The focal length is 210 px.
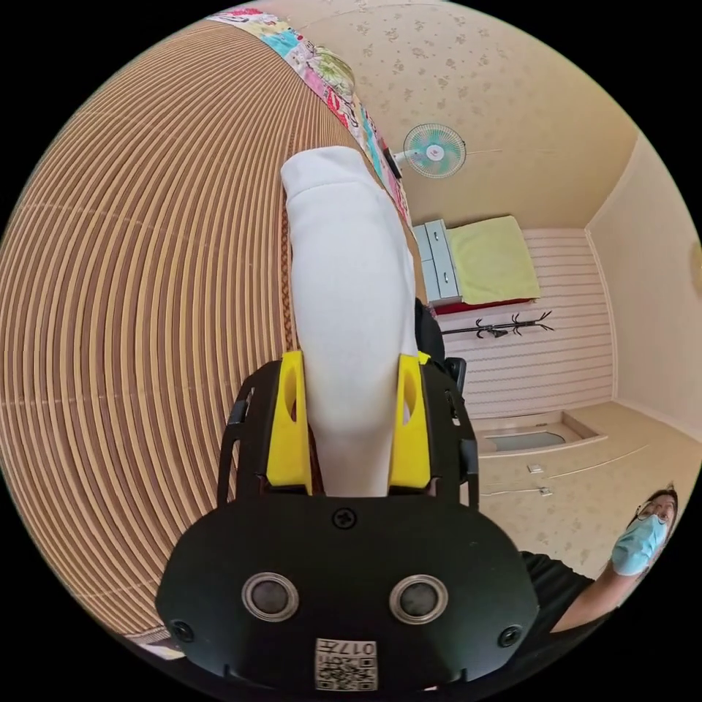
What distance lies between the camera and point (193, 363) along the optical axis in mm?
95

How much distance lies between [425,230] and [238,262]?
2492 millimetres

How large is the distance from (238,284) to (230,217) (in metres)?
0.056

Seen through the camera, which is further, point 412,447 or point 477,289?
point 477,289

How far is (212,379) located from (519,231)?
117.66 inches

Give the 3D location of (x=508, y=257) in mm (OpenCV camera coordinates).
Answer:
(1771, -1147, 1789)

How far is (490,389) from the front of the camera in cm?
230.4

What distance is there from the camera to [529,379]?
2.061 metres

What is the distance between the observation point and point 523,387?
2.108 meters

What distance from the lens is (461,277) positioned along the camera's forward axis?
2.036 meters

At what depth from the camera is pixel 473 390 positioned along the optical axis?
2.403 meters

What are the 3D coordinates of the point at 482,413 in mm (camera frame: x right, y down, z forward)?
(1706, 724, 2366)

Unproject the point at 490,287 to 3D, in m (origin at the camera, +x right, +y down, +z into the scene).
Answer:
(1.533, -0.790, 1.932)

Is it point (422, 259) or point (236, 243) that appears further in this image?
point (422, 259)

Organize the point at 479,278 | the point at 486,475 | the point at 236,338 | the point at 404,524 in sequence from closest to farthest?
the point at 404,524
the point at 236,338
the point at 486,475
the point at 479,278

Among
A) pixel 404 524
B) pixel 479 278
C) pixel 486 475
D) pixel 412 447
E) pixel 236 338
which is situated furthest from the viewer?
pixel 479 278

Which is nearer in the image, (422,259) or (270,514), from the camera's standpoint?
(270,514)

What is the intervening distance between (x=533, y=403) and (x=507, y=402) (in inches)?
15.44

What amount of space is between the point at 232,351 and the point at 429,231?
2.528m

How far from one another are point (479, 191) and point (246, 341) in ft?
8.180

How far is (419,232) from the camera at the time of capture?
79.50 inches

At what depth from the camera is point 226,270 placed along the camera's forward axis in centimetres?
11.8

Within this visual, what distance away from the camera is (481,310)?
2.213m
